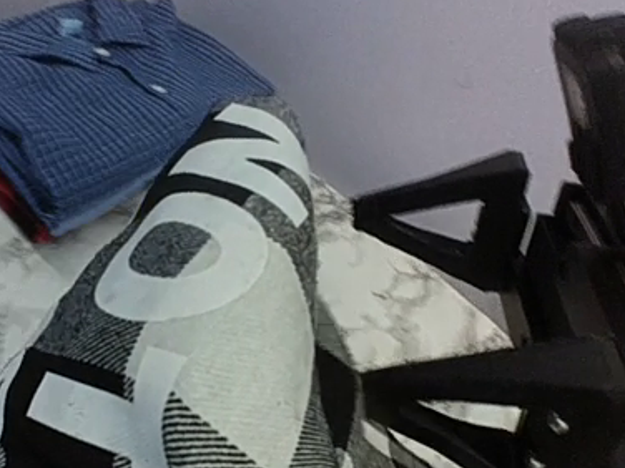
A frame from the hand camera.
The difference in camera distance, the point at x=599, y=301 minus the point at x=45, y=460, is 0.08 meters.
The difference in camera distance, the point at x=580, y=123 minus the point at x=70, y=402, is 0.07 meters.
The difference in camera distance, the point at x=564, y=126 minus the point at x=413, y=427, is 0.37 meters.
Taking depth into account, the point at x=424, y=0 and the point at x=564, y=126 are 0.19 meters apart.
The actual distance between the point at x=70, y=402 and the point at x=413, y=427 is close to 0.12 meters.
